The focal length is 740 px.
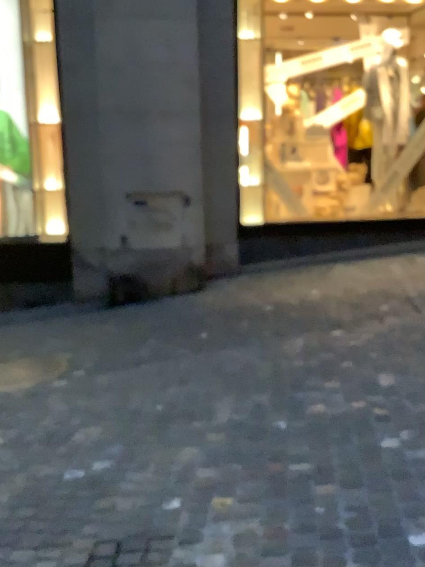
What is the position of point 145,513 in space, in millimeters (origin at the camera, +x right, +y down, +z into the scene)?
(-260, 896, 2897)

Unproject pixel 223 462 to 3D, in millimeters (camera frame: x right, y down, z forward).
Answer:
(49, 796, 3292)

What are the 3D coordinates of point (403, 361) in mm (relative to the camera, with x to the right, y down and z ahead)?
(1136, 462, 4374)

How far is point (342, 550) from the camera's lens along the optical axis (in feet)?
8.05

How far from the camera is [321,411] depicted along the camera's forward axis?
3.76m

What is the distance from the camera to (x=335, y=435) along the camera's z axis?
3.43 metres

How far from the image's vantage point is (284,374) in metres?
4.45

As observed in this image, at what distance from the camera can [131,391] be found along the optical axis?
14.8 feet

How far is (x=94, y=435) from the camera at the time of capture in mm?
3830

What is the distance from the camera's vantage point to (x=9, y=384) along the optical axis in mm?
5009

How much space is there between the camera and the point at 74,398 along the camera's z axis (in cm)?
451

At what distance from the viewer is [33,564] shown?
8.59ft
